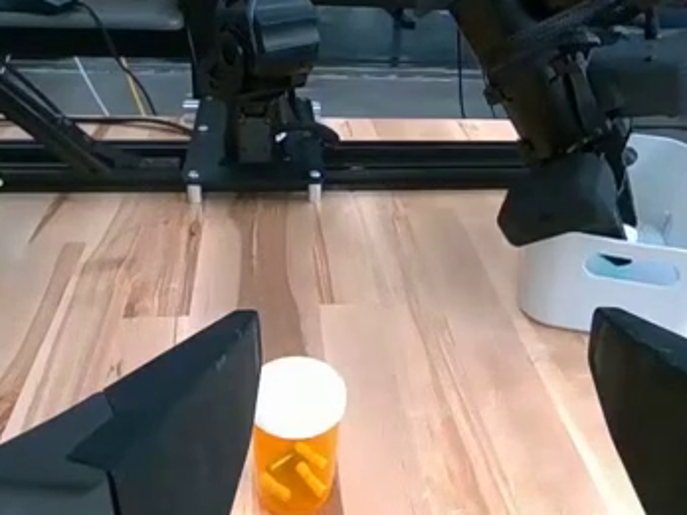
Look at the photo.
Q1. Across the image, toward the white cap at (301, 403), which way does the white bin at (666, 286) need to go? Left or right?
A1. Left

Q2. To get the white cap at (301, 403) onto the white bin at (666, 286), is the required image direction down or up?
A2. Up

